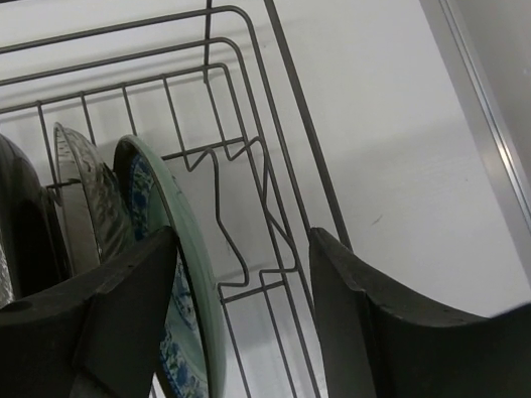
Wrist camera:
**Question:** Which of these is nearer to the robot's fingertips: the rack located at x=253, y=143 or the black plate located at x=27, y=218?
**Answer:** the black plate

